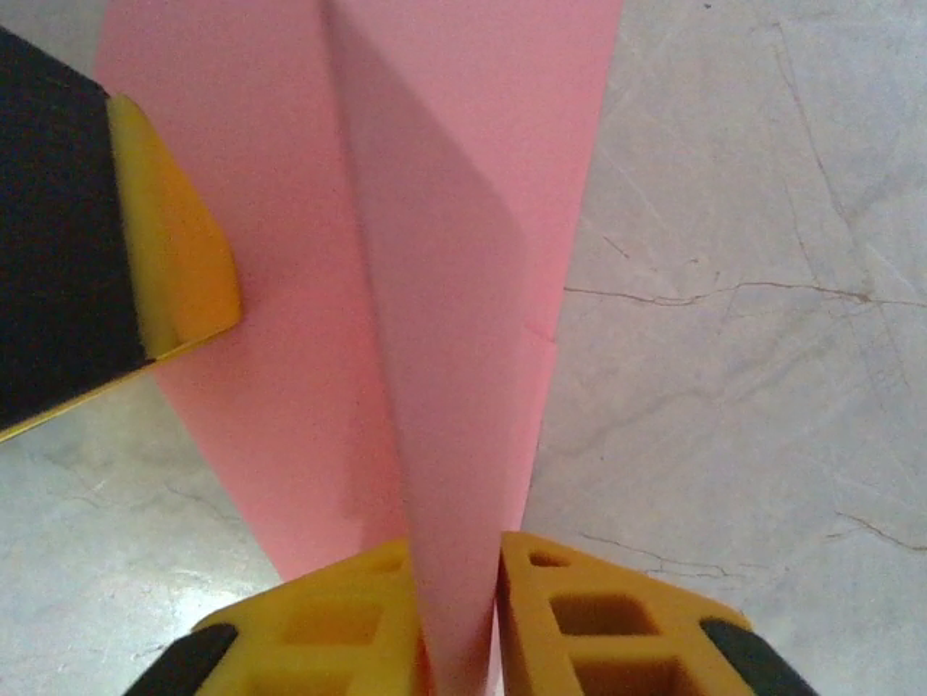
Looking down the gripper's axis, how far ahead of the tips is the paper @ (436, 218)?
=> 4.3 cm
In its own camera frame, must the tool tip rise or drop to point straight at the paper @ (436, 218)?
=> Up
